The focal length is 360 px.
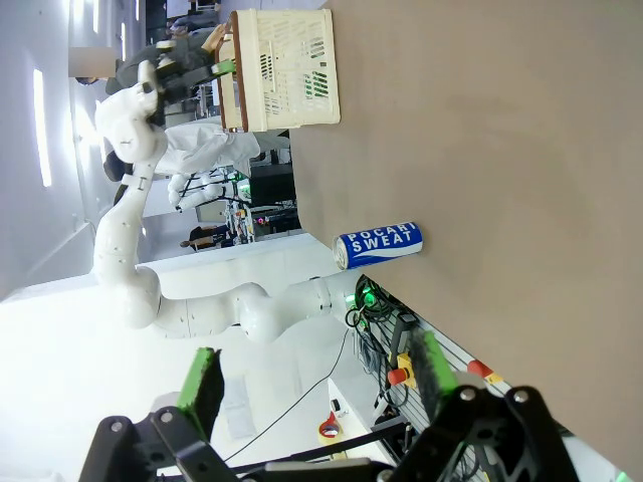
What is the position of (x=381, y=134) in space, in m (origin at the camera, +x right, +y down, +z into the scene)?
(0.104, -0.195, 0.590)

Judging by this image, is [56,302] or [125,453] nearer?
[125,453]

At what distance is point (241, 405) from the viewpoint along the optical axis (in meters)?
2.21

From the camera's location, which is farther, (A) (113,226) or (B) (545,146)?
(A) (113,226)

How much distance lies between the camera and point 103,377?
1.82m

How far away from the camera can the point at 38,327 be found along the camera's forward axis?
162.2 centimetres

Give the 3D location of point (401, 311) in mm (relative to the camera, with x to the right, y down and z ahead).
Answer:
(205, 161, 891)

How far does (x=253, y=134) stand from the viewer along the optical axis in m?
1.91

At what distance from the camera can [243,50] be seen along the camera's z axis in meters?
0.60

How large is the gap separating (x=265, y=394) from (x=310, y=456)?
1700 millimetres

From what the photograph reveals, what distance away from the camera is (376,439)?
0.73m

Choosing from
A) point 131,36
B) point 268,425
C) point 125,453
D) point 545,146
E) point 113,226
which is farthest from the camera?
point 131,36

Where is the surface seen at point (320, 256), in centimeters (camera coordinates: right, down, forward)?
(0.3, 4.9, 215.3)

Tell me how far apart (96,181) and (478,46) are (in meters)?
4.48

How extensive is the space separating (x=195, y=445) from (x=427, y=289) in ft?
1.69

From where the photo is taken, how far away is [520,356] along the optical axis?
0.38 m

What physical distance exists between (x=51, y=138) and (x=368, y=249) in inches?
132.31

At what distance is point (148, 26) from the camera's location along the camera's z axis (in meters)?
5.57

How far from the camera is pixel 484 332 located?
1.434 feet

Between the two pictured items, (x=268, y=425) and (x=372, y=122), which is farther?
(x=268, y=425)

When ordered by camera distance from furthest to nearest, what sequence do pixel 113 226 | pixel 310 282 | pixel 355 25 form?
pixel 310 282, pixel 113 226, pixel 355 25

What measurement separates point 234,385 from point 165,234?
4.15 m

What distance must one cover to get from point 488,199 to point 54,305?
84.22 inches
